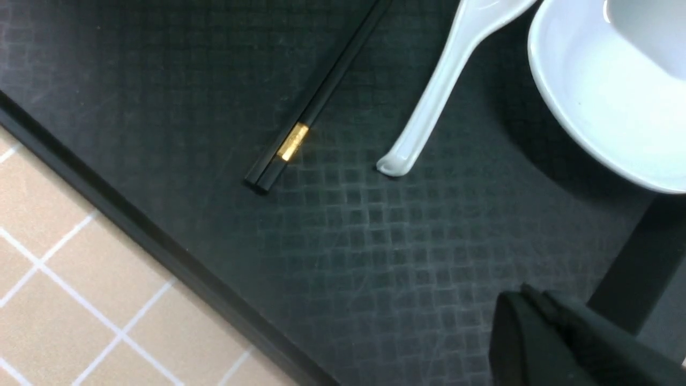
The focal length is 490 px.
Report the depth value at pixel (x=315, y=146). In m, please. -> About 0.249 metres
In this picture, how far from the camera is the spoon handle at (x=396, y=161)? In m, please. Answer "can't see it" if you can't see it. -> About 0.249 metres
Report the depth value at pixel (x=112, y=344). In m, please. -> About 0.212 metres
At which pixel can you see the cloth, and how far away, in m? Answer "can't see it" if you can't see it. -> can't see it
